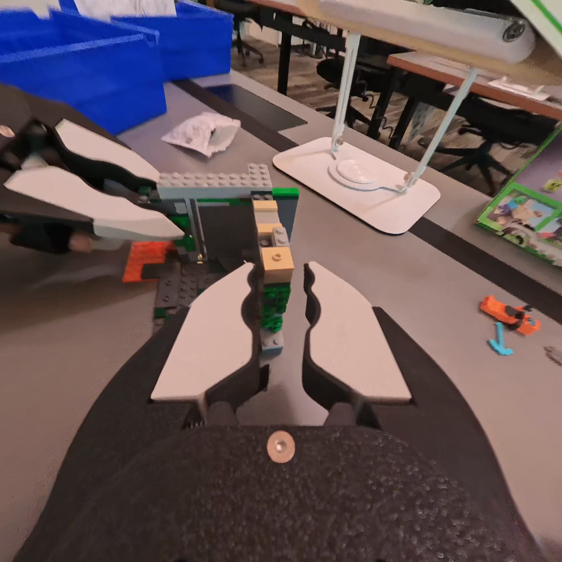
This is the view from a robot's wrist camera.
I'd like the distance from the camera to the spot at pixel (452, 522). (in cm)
4.0cm

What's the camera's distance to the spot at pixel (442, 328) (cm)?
21.6cm

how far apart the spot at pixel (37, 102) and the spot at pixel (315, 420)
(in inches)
11.0in

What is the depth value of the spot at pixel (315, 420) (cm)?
16.1cm

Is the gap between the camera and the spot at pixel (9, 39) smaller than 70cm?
yes

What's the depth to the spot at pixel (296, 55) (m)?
4.045m

